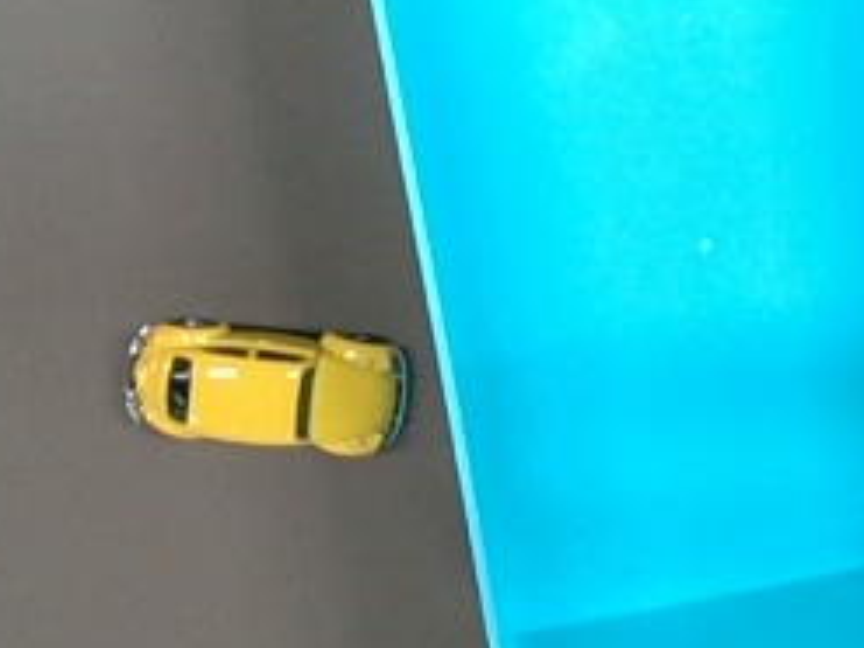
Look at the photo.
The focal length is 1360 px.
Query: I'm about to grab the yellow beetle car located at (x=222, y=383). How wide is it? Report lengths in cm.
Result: About 4.4 cm, judging by the image.
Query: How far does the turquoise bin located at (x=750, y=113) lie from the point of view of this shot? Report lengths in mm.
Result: It's roughly 553 mm from the lens.
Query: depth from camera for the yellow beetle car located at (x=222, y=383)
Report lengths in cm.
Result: Roughly 53.1 cm.
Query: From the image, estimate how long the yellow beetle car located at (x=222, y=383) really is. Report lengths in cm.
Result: Around 11.3 cm long.
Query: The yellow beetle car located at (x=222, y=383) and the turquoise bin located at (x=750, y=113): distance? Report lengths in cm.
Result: Estimated: 24.0 cm.
